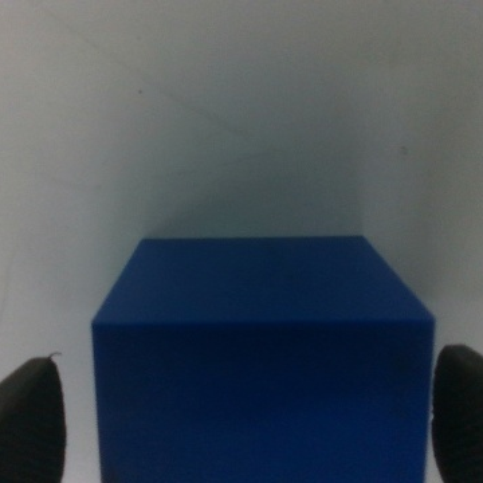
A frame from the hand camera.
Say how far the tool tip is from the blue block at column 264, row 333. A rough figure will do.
0.03 metres.

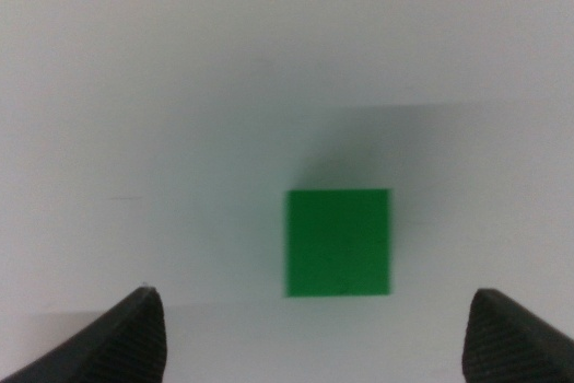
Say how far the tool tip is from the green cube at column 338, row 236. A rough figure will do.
0.12 metres.

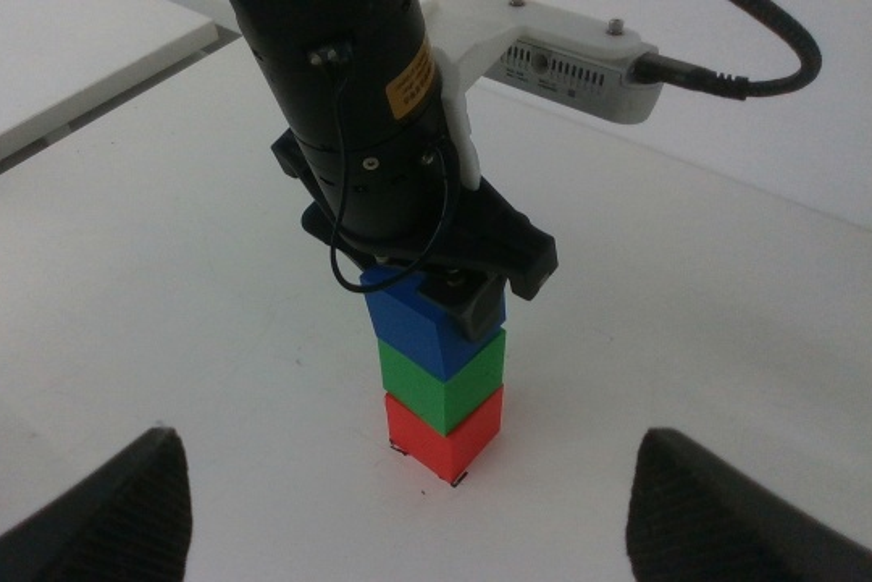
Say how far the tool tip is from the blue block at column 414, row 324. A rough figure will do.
0.23 metres.

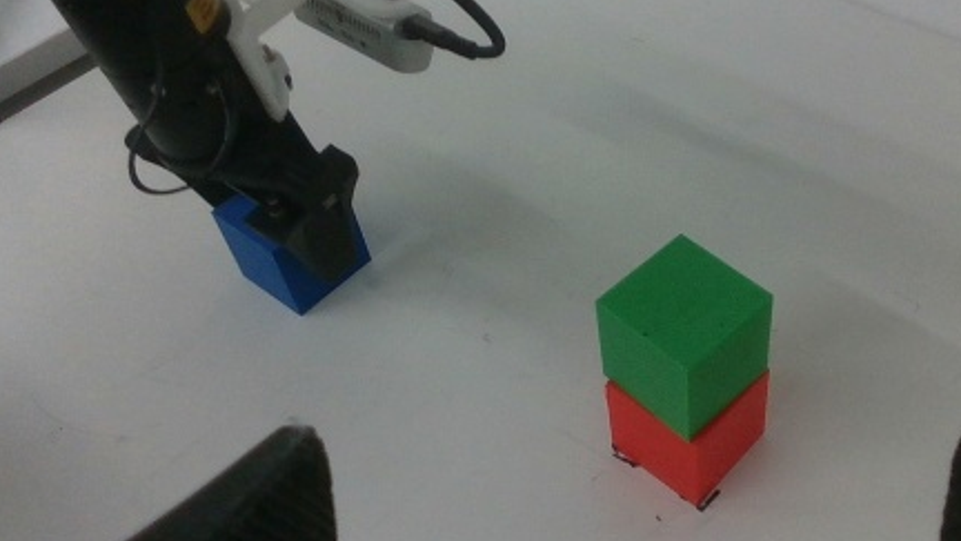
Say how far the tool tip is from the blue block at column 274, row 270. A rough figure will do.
0.43 metres.

